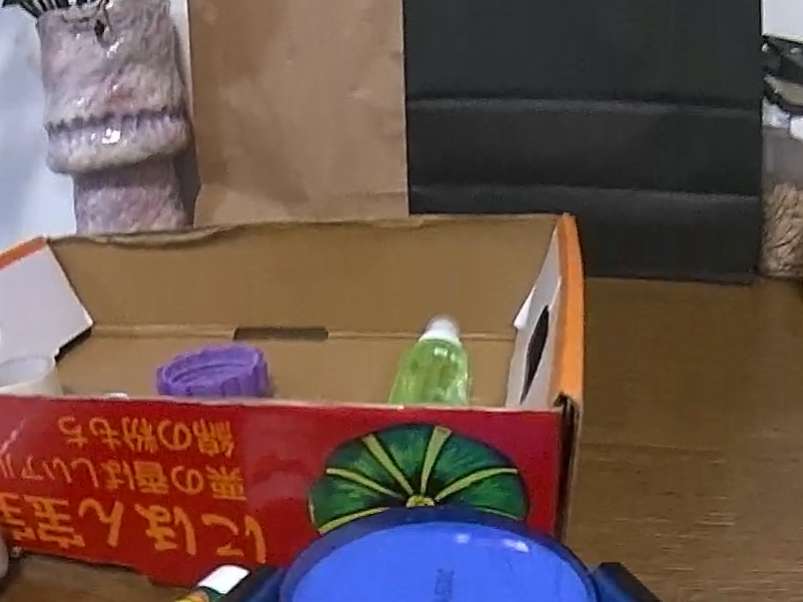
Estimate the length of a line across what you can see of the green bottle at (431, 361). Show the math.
True size ≈ 3.0 cm
Opposite edges: (399, 361), (469, 361)
Size in the image = 469 - 399 = 70 px
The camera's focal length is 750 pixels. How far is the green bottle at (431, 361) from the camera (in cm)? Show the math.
Depth = focal length · true size / size in the image = 750 · 3.0 / 70 = 32.1 cm
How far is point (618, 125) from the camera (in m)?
0.485
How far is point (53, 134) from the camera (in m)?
0.562
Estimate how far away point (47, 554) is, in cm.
24.3
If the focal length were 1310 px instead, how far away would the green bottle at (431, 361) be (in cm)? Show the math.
Depth = focal length · true size / size in the image = 1310 · 3.0 / 70 = 56.1 cm
